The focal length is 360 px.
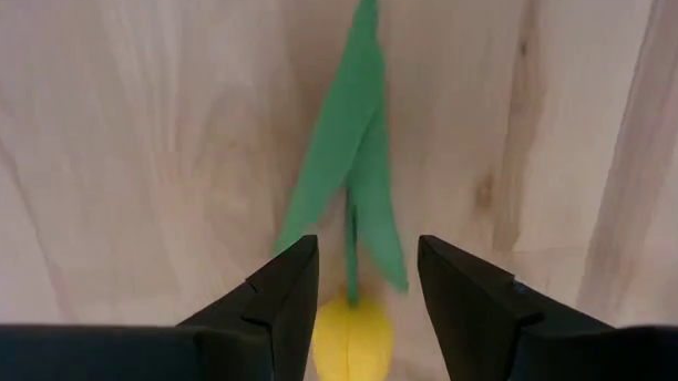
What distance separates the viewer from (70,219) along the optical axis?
0.464 feet

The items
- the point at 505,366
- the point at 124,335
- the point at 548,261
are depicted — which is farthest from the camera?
the point at 548,261

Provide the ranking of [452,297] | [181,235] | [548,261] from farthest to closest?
1. [548,261]
2. [181,235]
3. [452,297]

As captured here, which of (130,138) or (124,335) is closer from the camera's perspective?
(124,335)

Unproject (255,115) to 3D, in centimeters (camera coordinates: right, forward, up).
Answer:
(-3.1, 13.3, 2.8)

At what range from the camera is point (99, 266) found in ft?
0.492

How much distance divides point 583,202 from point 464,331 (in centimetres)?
11.7

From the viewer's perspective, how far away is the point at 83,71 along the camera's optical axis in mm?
123

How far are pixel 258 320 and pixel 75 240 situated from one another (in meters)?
0.127

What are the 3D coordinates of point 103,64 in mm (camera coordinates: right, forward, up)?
(-81, 123, 43)

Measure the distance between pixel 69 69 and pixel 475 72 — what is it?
0.145 meters

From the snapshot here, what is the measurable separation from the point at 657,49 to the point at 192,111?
17.7 centimetres

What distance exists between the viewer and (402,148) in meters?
0.143

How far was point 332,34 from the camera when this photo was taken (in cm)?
12.6

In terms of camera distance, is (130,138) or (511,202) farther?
(511,202)

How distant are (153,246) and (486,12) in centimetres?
15.8

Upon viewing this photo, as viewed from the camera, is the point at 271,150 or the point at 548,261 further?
the point at 548,261

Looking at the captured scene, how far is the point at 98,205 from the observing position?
0.140 metres

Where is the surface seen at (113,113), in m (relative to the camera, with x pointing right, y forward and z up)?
(-0.082, 0.129, 0.028)

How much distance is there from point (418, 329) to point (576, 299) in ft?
0.267

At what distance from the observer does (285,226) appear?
0.149 meters

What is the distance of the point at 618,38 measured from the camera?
0.134 metres

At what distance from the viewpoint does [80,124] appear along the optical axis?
0.129 m
